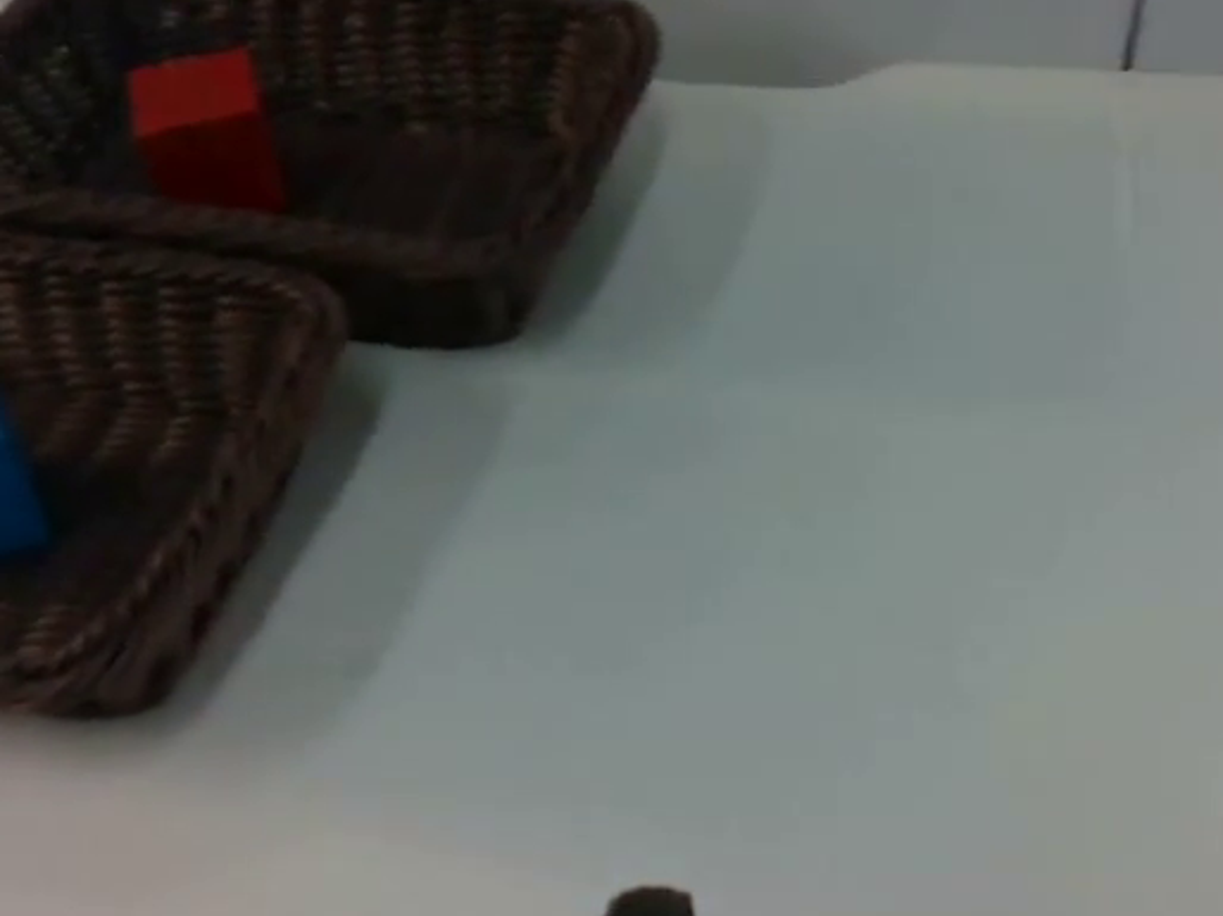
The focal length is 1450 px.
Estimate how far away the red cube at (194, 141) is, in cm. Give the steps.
True span ≈ 5.2 cm
Edge pixels: (140, 153), (270, 125)
Apparent span = sqrt((270 - 140)^2 + (153 - 125)^2) = 133 px
Distance from the camera = focal length * true span / apparent span = 1450 * 5.2 / 133 = 56.7 cm
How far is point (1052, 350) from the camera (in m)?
0.589
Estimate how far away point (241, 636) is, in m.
0.504
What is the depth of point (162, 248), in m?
0.543
